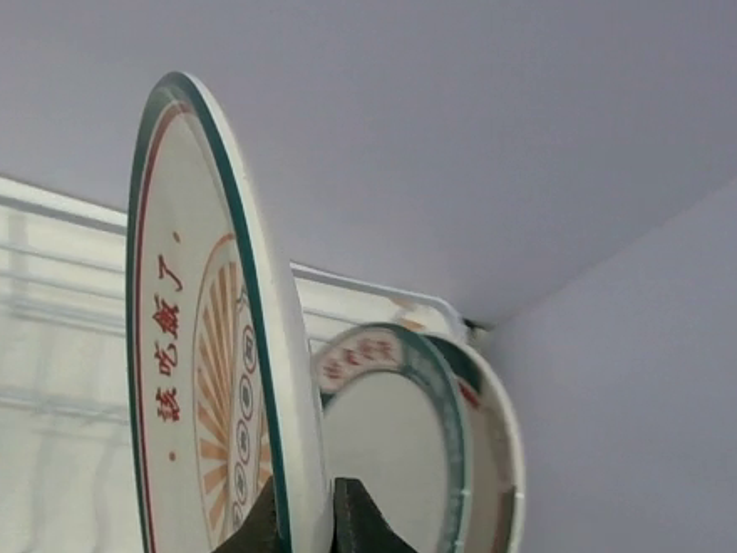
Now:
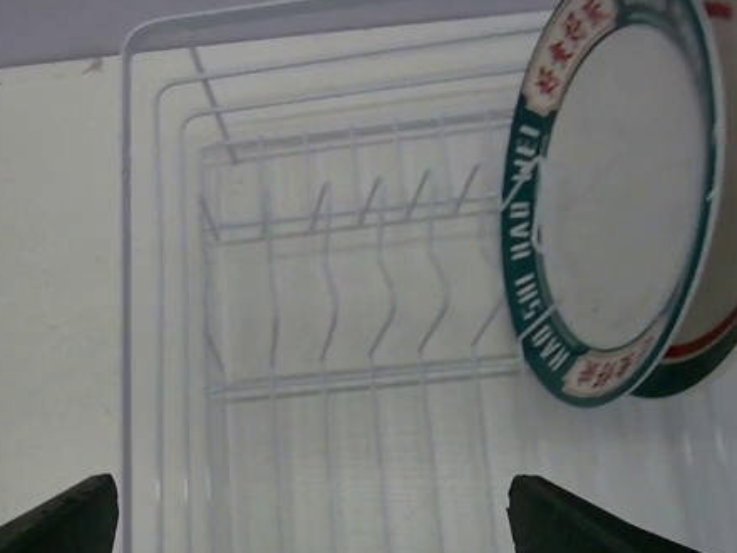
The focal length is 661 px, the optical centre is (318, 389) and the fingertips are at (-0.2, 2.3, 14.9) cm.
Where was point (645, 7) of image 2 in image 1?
[420, 376]
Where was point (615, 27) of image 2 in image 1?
[397, 371]
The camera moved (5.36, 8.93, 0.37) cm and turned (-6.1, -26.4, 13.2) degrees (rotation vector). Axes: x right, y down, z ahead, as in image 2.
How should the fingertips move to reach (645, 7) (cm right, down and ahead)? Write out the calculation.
In image 1: (420, 376)
Lens distortion: small
Without the rotation = (420, 376) rotated by (6.1, 26.4, -13.2) degrees = (767, 226)
Shift in y = 226 - 7 = 219 px
Pixels from centre = 226 - 389 = -163 px
Depth = (focal length * move down - pixels from centre * move ahead) / shift = (661 * 8.93 - (-163) * 0.37) / 219 = (5902.73 - (-60.31)) / 219 = 5963.04 / 219 = 27.2 cm
Right of the camera: about 13.7 cm
Down from the camera: about -16.0 cm
From the fingertips = (right, down, depth) - fingertips = (13.7, -16.0, 27.2) - (-0.2, 2.3, 14.9) = (13.9, -18.3, 12.3) cm
Would closing now pinch that exact spot? no
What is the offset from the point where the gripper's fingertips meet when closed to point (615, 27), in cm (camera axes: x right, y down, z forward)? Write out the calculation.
In image 1: (397, 371)
Lens distortion: small
Without the rotation = (397, 371) rotated by (6.1, 26.4, -13.2) degrees = (734, 228)
Shift in y = 228 - 27 = 201 px
Pixels from centre = 228 - 389 = -161 px
Depth = (focal length * move down - pixels from centre * move ahead) / shift = (661 * 8.93 - (-161) * 0.37) / 201 = (5902.73 - (-59.57)) / 201 = 5962.3 / 201 = 29.7 cm
Right of the camera: about 13.6 cm
Down from the camera: about -16.5 cm
From the fingertips = (right, down, depth) - fingertips = (13.6, -16.5, 29.7) - (-0.2, 2.3, 14.9) = (13.8, -18.8, 14.8) cm
Would closing now pinch that exact spot? no
